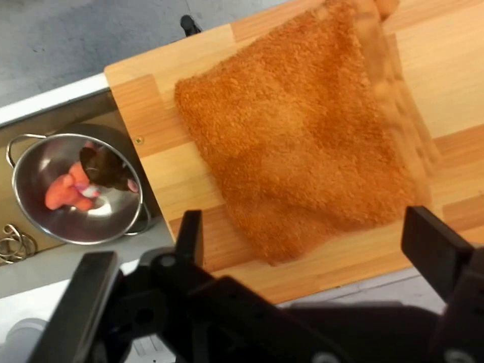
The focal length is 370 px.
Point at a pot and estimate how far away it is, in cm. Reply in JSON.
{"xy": [77, 222], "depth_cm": 39.0}
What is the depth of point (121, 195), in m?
0.387
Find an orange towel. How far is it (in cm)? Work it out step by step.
Location: (305, 141)
Edge pixels: (259, 37), (334, 235)
Size in pixels = sqrt((334 - 259)**2 + (235 - 37)**2) = 212 px
Physical size ~ 16.8 cm
Depth = focal length * physical size / size in pixels = 370 * 16.8 / 212 = 29.3 cm
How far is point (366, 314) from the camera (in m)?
0.093
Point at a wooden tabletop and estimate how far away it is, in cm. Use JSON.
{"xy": [481, 90], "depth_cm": 29.0}
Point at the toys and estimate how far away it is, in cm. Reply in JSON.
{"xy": [67, 191], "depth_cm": 38.0}
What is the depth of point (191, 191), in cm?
31.5
